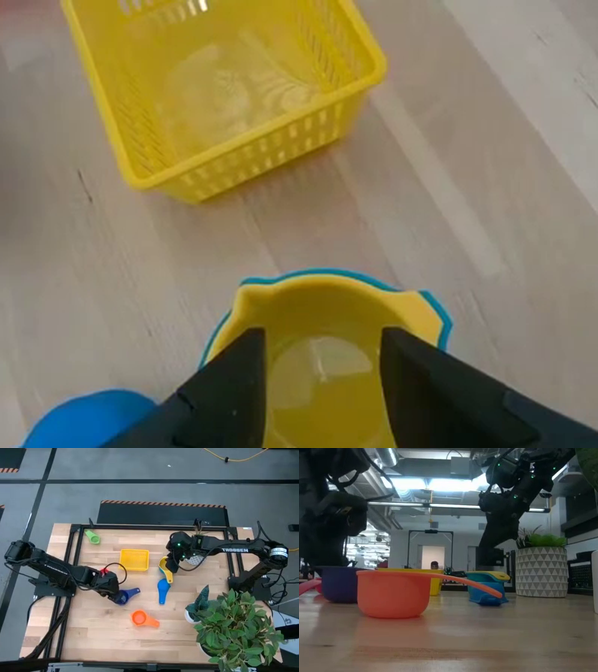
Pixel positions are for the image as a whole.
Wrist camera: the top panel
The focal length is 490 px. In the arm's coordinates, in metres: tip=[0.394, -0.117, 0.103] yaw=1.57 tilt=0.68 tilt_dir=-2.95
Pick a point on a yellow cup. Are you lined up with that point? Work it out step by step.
Yellow cup: pixel (316, 398)
Going straight down, the gripper lands at: (346, 387)
Gap right in the picture ≈ -0.012 m
Gap up in the picture ≈ -0.004 m
Picture right, in the arm's axes = (cos(yaw), sin(yaw)) = (cos(1.57), sin(1.57)) = (0.001, 1.000)
Picture up, in the arm's axes = (-sin(yaw), cos(yaw)) = (-1.000, 0.001)
Move = gap right * picture right + gap up * picture up = -0.012 * (0.001, 1.000) + (-0.004) * (-1.000, 0.001) = (0.004, -0.012) m
New position = tip + move = (0.394, -0.117) + (0.004, -0.012) = (0.398, -0.129) m
Distance to move = sqrt(0.004^2 + (-0.012)^2) = 0.013 m
Lined up (within 0.02 m)? 0.013 < 0.02, so yes
